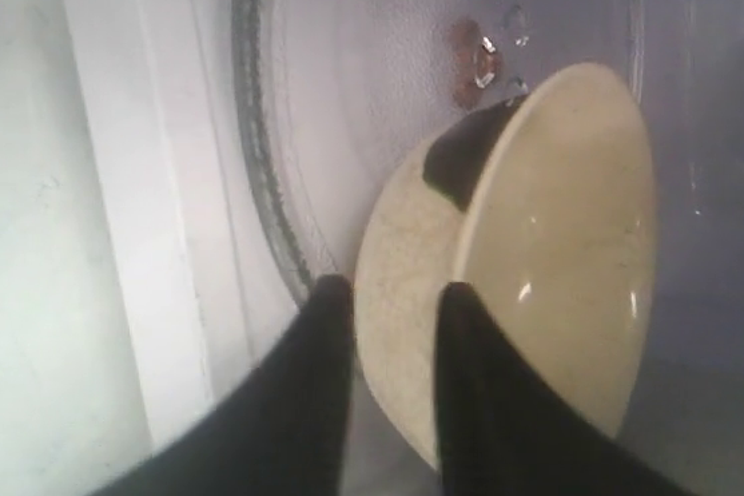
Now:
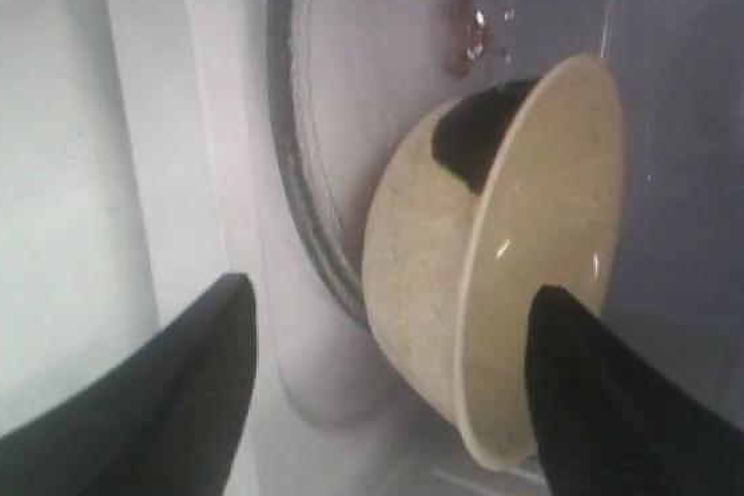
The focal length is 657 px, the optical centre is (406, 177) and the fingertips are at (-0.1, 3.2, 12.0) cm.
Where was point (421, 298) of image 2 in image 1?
[409, 338]
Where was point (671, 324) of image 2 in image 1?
[731, 372]
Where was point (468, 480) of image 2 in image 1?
out of view
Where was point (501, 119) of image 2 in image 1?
[495, 128]
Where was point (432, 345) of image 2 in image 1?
[422, 393]
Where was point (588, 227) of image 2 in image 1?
[620, 262]
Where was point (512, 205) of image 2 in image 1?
[528, 238]
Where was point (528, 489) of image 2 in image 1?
out of view
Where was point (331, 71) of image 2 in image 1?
[315, 99]
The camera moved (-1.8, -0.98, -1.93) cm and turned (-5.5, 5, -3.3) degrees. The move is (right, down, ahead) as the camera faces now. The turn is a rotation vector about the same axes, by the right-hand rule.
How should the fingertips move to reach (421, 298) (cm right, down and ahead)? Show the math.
Same point in image 1: (409, 338)
Lens distortion: small
Without the rotation = (409, 338) rotated by (5.5, -5, 3.3) degrees = (345, 271)
Shift in x = 345 - 421 = -76 px
Pixels from centre = 345 - 406 = -61 px
Depth = (focal length × move right - pixels from centre × move ahead) / shift = (657 × (-1.8) - (-61) × (-1.93)) / (-76) = (-1182.6 - 117.73) / (-76) = -1300.33 / (-76) = 17.1 cm
Right of the camera = (x - centre x) × depth / focal length = (421 - 406) × 17.1 / 657 = 0.4 cm
Down from the camera = (y - centre y) × depth / focal length = (298 - 177) × 17.1 / 657 = 3.1 cm
From the fingertips = (right, down, depth) - fingertips = (0.4, 3.1, 17.1) - (-0.1, 3.2, 12.0) = (0.5, -0.1, 5.1) cm
Between the fingers? no
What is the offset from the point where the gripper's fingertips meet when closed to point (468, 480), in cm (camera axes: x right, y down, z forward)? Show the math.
Same point in image 1: out of view, so can't triangulate
Depth ≈ 23.0 cm
Right of the camera = (x - centre x) × depth / focal length = (468 - 406) × 23.0 / 657 = 2.2 cm
Down from the camera = (y - centre y) × depth / focal length = (480 - 177) × 23.0 / 657 = 10.6 cm
From the fingertips = (right, down, depth) - fingertips = (2.2, 10.6, 23.0) - (-0.1, 3.2, 12.0) = (2.3, 7.4, 11.0) cm
Between the fingers? no
